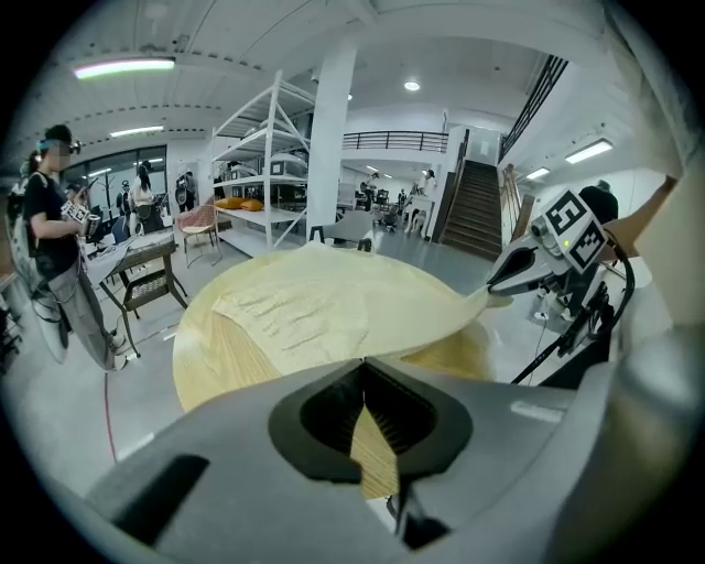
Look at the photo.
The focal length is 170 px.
1. distance from camera to pixel x=217, y=249? Answer in cm.
Somewhere near 221 centimetres.
2. ok so pixel x=238, y=270 and pixel x=280, y=255, which one is further away from the camera in this shot
That would be pixel x=280, y=255.
3. Is it the case that pixel x=475, y=306 is closer to the camera than pixel x=316, y=147? Answer yes or no.
yes
